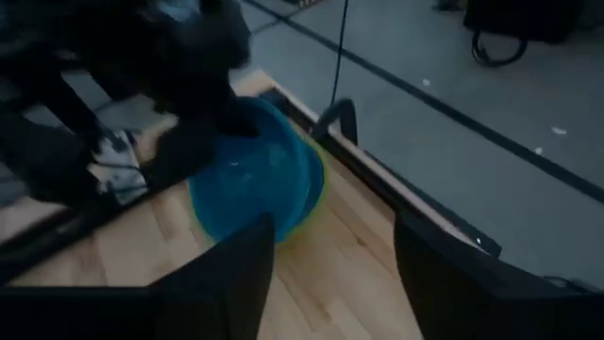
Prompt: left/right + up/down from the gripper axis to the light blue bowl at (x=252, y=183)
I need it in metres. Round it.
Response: 0.08 meters to the left, 0.10 meters down

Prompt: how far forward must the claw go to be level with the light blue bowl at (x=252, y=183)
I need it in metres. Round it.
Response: 0.27 meters

